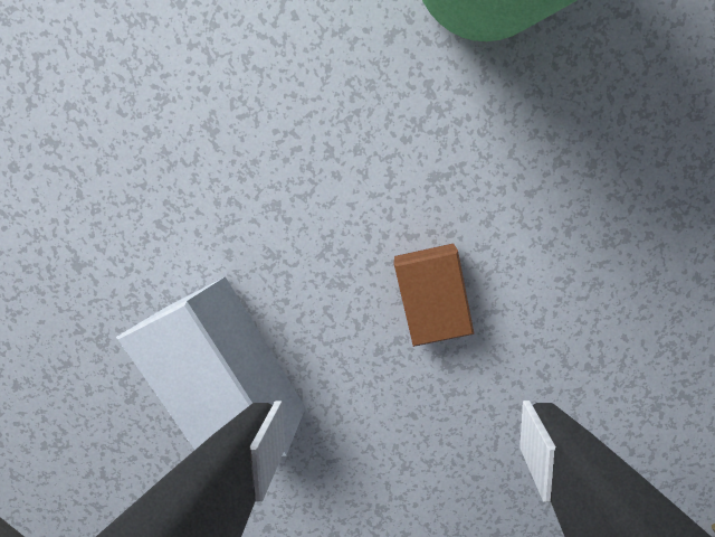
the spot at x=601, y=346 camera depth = 177 mm
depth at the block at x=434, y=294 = 163 mm
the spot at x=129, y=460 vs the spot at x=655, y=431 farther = the spot at x=129, y=460
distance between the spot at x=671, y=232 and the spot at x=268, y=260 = 165 mm
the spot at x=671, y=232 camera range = 163 mm
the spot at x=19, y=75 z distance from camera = 177 mm
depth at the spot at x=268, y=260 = 184 mm
